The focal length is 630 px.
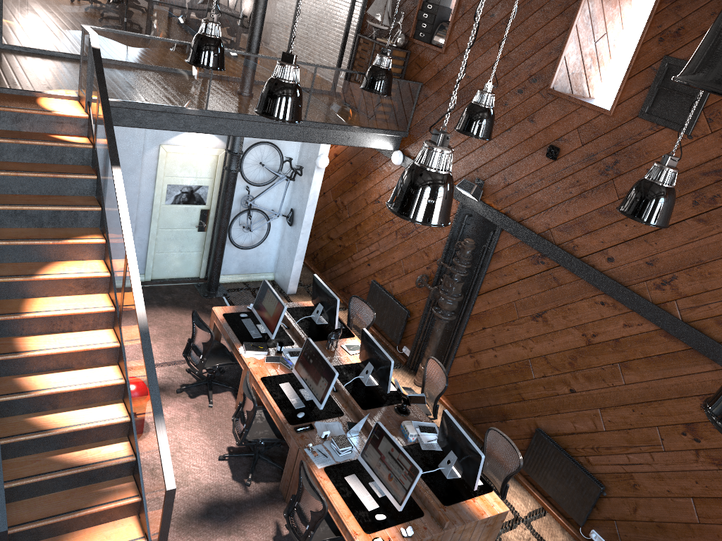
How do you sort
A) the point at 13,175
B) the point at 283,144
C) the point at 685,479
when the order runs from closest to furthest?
the point at 13,175 < the point at 685,479 < the point at 283,144

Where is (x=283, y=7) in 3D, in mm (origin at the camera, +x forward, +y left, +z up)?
(9386, 1159, 3953)

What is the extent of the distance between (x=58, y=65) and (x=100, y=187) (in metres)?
2.58

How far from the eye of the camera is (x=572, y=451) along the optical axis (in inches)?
285

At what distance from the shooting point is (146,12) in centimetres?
842

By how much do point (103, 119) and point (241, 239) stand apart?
4644 millimetres

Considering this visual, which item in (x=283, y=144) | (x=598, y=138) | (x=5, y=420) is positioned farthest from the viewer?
(x=283, y=144)

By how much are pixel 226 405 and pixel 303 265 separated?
4.55 meters

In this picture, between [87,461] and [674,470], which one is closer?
[87,461]

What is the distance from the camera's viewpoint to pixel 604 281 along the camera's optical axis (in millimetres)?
6743

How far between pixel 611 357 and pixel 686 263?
131 cm

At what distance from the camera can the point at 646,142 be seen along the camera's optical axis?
6.35 meters

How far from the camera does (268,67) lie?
25.3 ft

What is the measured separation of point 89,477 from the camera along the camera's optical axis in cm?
534

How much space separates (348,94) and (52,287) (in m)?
4.63

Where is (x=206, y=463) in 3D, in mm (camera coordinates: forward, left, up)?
(6827, 1682, -2106)

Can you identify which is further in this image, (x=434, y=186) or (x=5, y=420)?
(x=5, y=420)

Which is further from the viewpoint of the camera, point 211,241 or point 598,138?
point 211,241

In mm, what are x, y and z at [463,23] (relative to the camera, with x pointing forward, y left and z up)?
(8346, -1369, 3299)

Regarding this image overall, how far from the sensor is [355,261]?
10647 millimetres

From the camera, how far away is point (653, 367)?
6.39 meters

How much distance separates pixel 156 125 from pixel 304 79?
1.96m

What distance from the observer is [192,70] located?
7.25m
